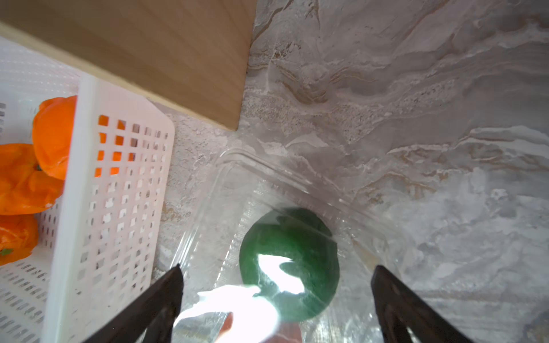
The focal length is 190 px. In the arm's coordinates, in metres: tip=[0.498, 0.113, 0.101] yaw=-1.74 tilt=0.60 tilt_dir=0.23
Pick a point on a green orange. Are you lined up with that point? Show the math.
Green orange: pixel (312, 237)
Going straight down, the gripper lands at: (285, 259)
Error right in the picture ≈ 0.016 m
Error up in the picture ≈ 0.012 m
Picture right, in the arm's axes = (cos(yaw), sin(yaw)) = (cos(-1.74), sin(-1.74)) = (-0.168, -0.986)
Picture up, in the arm's axes = (-sin(yaw), cos(yaw)) = (0.986, -0.168)
Move = error right * picture right + error up * picture up = 0.016 * (-0.168, -0.986) + 0.012 * (0.986, -0.168) = (0.009, -0.018) m
Goal = tip + move = (0.498, 0.113) + (0.009, -0.018) = (0.507, 0.095) m
Distance to move = sqrt(0.009^2 + (-0.018)^2) = 0.02012 m
Lined up (within 0.02 m)? 0.02012 >= 0.02, so no
